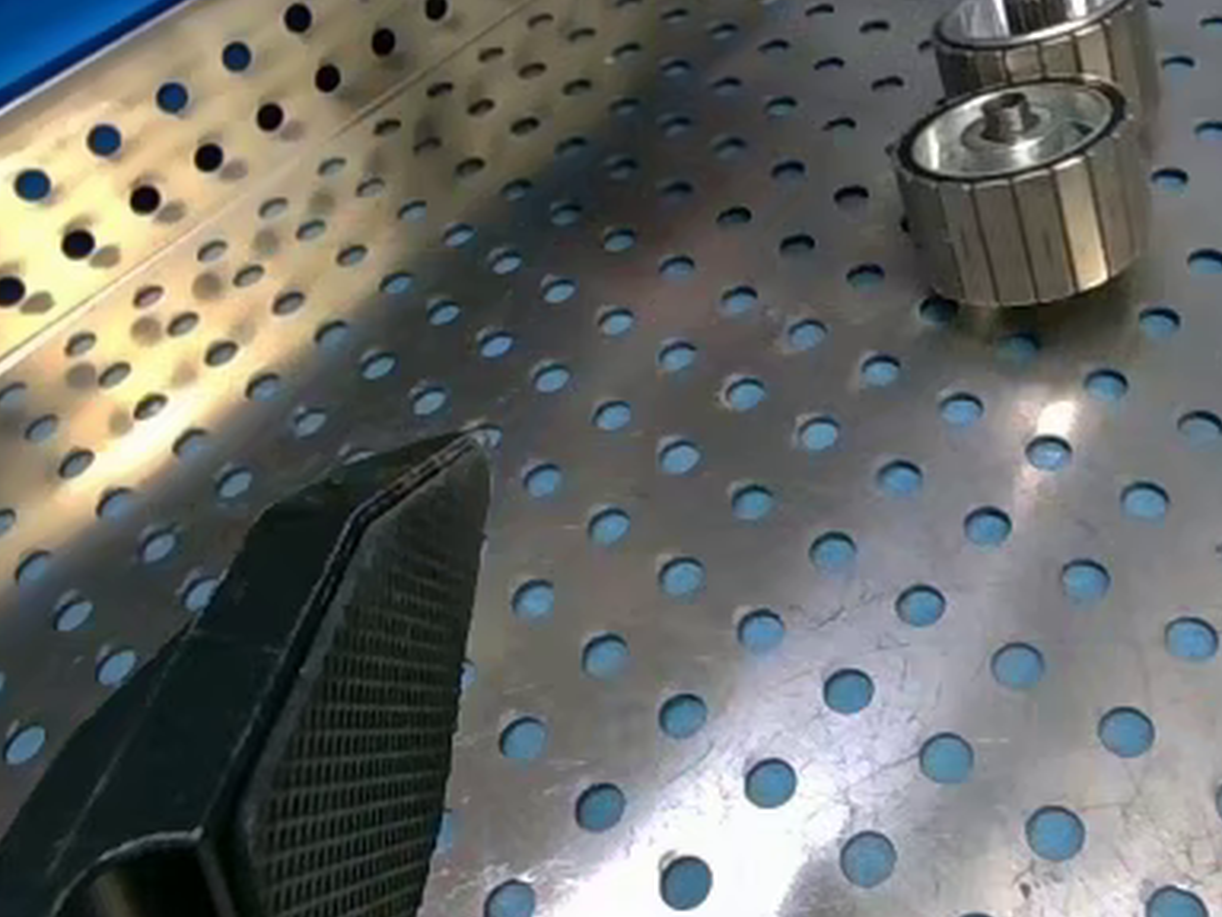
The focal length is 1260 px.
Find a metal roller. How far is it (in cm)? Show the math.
Pixel: (1023, 183)
Opposite edges: (905, 211), (1148, 177)
Span in the image = √((1148 - 905)² + (211 - 177)²) = 245 px
True span ≈ 3.5 cm
Distance = focal length × true span / span in the image = 1260 × 3.5 / 245 = 18.0 cm
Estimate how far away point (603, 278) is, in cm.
22.1
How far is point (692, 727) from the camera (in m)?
0.157
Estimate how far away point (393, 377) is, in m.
0.213
